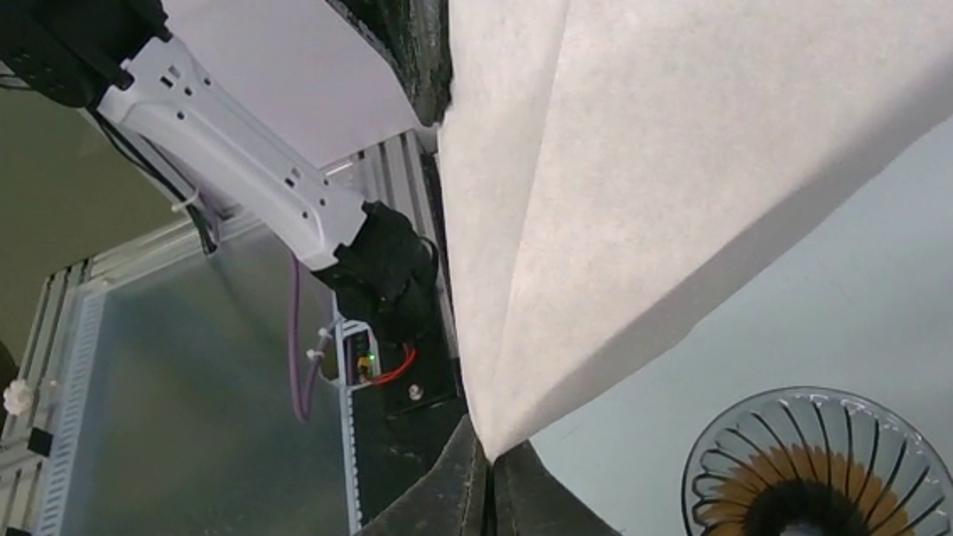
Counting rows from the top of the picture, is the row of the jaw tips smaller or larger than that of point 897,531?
smaller

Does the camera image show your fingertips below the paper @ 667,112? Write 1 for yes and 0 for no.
1

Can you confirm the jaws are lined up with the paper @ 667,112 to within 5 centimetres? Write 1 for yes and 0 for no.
0

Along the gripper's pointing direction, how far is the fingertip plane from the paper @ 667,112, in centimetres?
1.3

